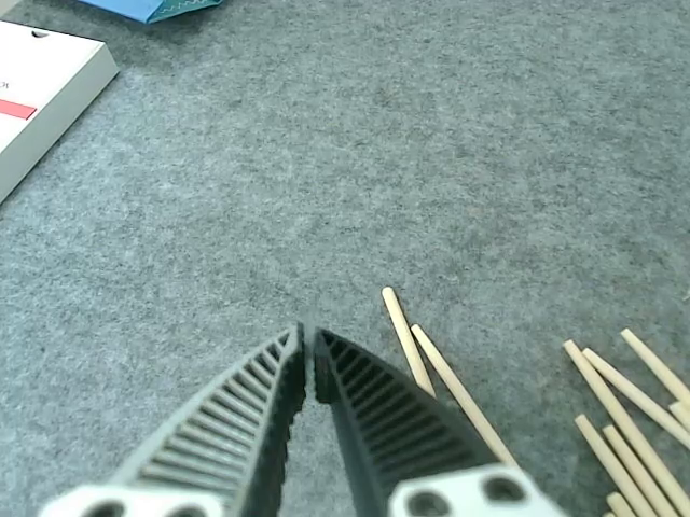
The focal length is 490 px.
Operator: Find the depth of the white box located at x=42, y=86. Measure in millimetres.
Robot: Approx. 294 mm
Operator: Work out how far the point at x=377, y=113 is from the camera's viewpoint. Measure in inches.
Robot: Approx. 11.5 in
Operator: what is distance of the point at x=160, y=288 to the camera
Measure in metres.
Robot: Approx. 0.241 m
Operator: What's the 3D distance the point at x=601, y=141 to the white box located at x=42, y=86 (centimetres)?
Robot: Approx. 32.6 cm
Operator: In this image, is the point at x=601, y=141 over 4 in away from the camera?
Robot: Yes
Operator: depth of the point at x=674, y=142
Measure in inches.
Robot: Approx. 10.4 in
